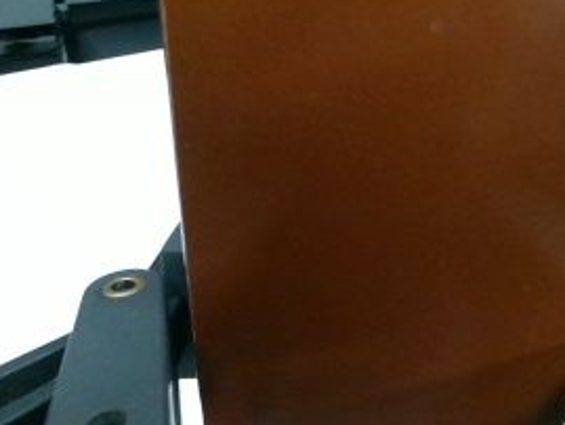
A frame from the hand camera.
farther from camera: point (59, 125) or point (280, 365)?

point (59, 125)

Which sits further from the lens, point (545, 297) or point (22, 160)?

point (22, 160)

I'd like to know which is nearer the camera: point (55, 314) or point (444, 379).

point (444, 379)

In this picture, how far from the camera is point (234, 350) (centimetres)?

6.9 cm

What is the direct line distance between point (22, 160) and point (545, 297) (centimetres)?

32.8 cm

I'm wondering how far point (59, 125) is from point (234, 350). Give it in centimetres.

33.3 cm

